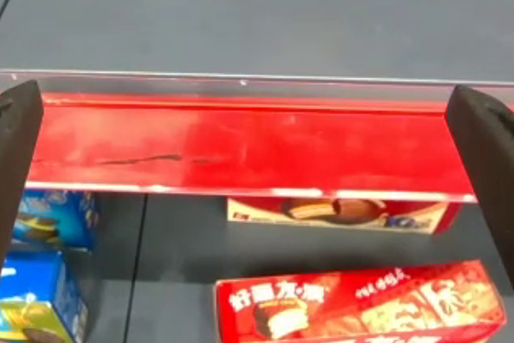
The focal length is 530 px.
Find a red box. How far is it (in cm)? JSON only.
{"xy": [396, 319], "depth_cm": 45.3}
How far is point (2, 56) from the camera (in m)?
0.22
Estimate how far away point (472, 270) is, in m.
0.48
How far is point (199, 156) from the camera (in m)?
0.21
